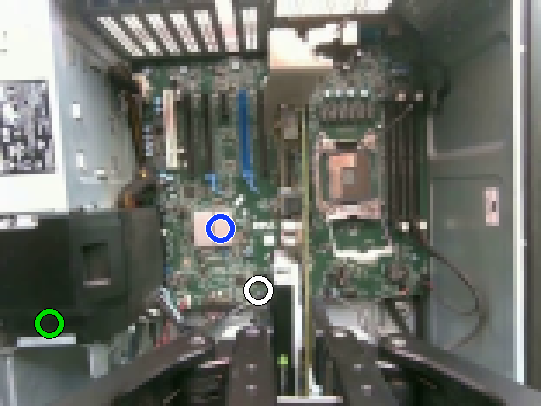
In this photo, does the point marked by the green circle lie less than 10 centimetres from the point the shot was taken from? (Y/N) N
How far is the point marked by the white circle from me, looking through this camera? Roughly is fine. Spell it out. thirty-nine centimetres
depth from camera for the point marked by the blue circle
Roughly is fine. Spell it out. thirty-eight centimetres
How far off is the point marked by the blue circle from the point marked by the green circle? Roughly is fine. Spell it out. eighteen centimetres
